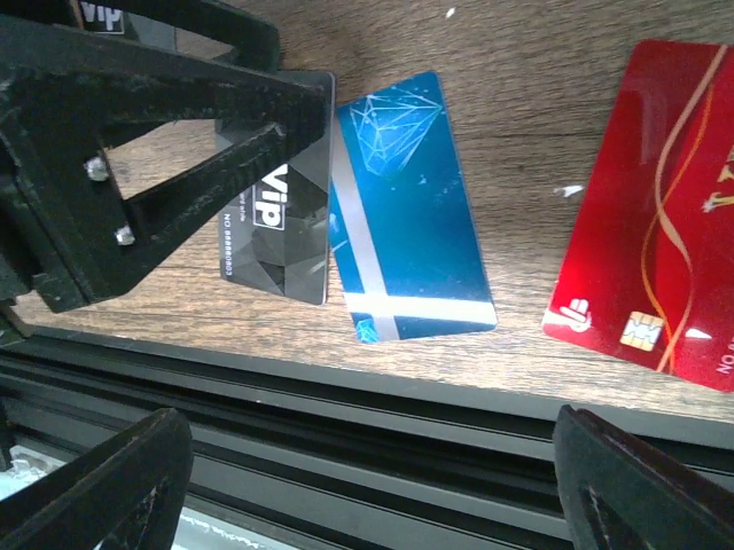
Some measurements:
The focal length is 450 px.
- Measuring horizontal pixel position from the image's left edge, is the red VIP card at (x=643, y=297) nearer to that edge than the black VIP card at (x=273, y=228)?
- no
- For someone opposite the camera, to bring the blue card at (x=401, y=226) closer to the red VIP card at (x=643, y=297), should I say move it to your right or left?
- left
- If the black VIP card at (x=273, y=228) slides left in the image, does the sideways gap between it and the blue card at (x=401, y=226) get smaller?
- no
